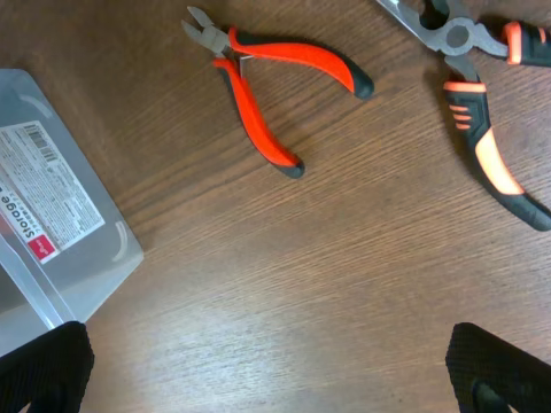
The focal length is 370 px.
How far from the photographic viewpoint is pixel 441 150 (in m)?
0.206

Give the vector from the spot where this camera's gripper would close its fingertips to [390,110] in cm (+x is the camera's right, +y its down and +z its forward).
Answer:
(6.5, -8.7, 11.0)

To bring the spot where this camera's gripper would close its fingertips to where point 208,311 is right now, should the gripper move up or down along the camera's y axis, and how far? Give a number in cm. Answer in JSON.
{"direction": "down", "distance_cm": 5.2}

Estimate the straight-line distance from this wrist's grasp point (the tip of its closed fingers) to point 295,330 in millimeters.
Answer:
203

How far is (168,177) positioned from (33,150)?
8.5 cm

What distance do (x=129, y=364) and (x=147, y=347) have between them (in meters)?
0.041

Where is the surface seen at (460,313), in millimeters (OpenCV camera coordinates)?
(120, 70, 243)

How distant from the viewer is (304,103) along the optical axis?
0.712 ft

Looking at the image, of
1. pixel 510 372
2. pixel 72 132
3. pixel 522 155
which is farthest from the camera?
pixel 72 132

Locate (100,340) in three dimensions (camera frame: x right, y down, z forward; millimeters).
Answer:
(-174, 133, 365)

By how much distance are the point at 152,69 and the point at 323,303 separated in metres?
0.197

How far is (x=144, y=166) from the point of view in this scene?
267 millimetres

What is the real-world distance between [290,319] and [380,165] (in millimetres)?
137

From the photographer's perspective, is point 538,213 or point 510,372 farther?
point 538,213

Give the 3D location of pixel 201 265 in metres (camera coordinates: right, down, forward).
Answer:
(-0.058, 0.046, 0.289)

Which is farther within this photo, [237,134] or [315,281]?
[315,281]

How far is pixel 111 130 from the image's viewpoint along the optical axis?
263mm

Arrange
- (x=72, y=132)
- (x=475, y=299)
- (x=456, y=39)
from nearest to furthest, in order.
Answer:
(x=456, y=39), (x=475, y=299), (x=72, y=132)

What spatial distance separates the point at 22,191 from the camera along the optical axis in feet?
0.694

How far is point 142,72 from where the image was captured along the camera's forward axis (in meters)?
0.238

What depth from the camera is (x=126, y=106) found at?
0.824ft

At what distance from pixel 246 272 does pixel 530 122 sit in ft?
0.650

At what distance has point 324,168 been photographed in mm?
229

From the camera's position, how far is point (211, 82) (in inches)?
8.95

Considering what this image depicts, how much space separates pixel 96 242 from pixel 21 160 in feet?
0.224

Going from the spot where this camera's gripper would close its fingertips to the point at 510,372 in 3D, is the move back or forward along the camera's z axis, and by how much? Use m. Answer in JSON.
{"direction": "back", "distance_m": 0.023}

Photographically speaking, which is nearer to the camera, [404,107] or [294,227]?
[404,107]
